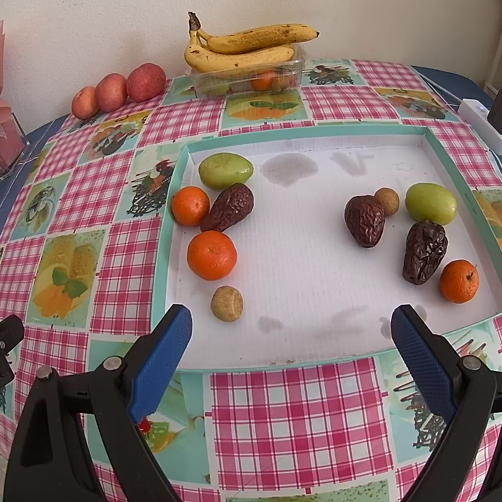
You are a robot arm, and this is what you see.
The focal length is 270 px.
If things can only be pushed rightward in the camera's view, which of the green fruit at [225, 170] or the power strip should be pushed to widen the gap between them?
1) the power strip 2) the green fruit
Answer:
1
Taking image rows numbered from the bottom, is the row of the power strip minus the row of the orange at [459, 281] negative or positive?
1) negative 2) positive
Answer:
2
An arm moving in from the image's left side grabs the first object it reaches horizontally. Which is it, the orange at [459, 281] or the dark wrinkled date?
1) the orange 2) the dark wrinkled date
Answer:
2
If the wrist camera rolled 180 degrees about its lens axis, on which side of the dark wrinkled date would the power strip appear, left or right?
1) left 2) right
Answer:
1
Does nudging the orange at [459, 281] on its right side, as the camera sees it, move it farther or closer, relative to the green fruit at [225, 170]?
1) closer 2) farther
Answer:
1
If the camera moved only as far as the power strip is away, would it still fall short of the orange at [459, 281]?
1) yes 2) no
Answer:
2
